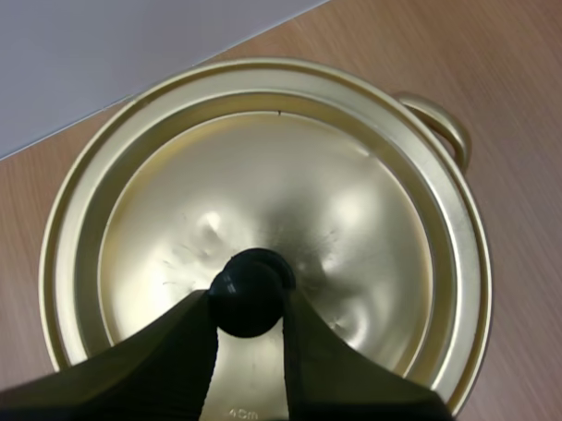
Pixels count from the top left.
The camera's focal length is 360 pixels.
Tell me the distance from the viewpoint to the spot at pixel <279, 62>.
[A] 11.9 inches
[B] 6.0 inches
[B]
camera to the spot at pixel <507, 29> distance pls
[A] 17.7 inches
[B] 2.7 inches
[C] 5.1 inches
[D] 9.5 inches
[D]
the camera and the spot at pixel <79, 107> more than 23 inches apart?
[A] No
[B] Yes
[A]
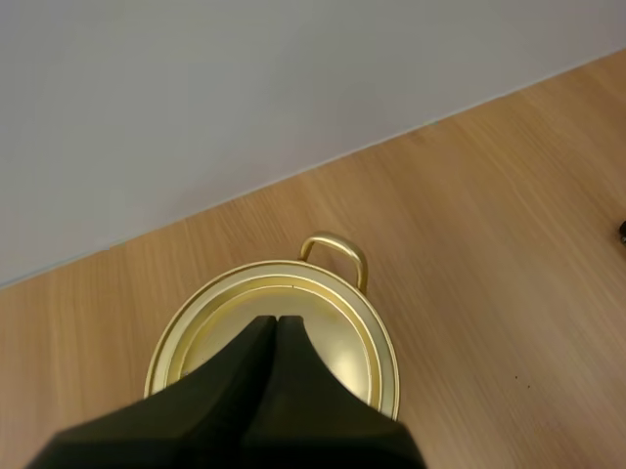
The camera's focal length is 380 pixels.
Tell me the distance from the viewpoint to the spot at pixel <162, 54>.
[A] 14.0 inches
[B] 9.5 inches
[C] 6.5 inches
[B]
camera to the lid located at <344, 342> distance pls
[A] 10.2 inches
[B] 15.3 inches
[A]
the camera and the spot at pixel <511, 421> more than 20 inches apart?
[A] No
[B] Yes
[A]
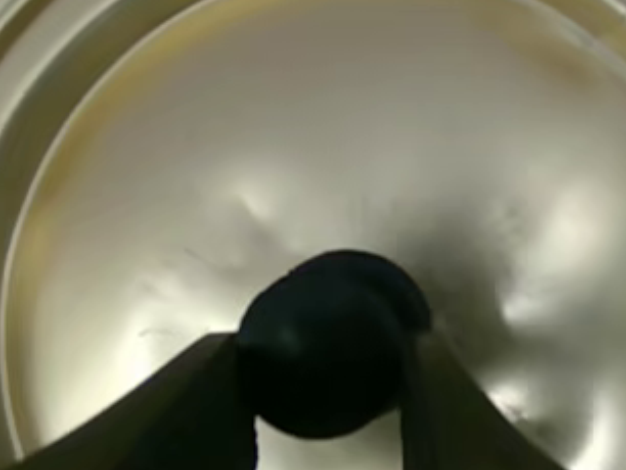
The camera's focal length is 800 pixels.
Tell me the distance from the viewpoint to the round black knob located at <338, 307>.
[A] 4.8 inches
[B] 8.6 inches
[A]
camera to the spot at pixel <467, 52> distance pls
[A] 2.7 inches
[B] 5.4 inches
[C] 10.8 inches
[B]
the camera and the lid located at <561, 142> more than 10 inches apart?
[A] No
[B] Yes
[A]
